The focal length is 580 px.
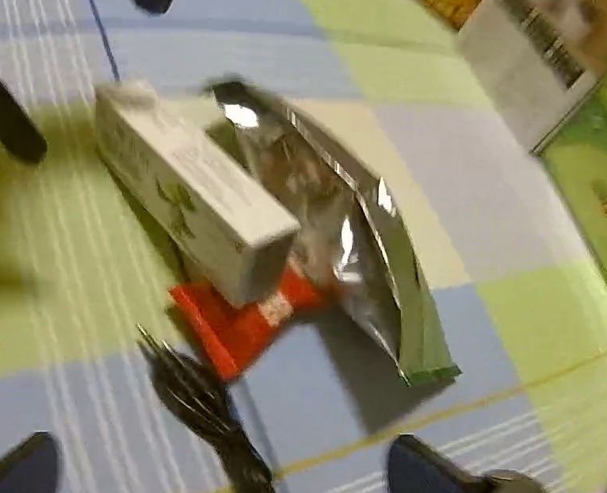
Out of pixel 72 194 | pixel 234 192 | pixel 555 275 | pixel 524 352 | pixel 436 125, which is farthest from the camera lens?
pixel 436 125

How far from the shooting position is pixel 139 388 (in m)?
0.225

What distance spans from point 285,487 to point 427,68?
361mm

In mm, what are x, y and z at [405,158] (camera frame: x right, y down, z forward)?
(68, -58, 385)

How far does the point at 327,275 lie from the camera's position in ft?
0.885

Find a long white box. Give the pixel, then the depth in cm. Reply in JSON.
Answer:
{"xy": [191, 181], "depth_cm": 23.0}

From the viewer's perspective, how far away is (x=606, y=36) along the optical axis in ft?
1.263

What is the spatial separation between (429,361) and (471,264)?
127 millimetres

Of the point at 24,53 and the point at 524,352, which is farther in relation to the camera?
the point at 524,352

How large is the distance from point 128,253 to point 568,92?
35.5cm

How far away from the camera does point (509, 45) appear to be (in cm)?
46.3

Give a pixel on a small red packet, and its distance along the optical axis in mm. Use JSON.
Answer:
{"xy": [232, 323], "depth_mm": 245}

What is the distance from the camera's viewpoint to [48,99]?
0.288 metres

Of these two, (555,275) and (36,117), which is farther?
(555,275)

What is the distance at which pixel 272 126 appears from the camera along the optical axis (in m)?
0.280

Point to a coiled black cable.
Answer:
(199, 403)

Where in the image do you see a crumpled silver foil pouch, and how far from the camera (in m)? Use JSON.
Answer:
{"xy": [351, 228], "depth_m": 0.264}

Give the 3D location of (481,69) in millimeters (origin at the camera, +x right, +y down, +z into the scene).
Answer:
(159, -156, 492)

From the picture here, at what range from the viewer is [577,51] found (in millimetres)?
410

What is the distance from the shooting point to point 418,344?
238 mm

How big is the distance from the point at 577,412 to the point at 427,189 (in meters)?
0.169
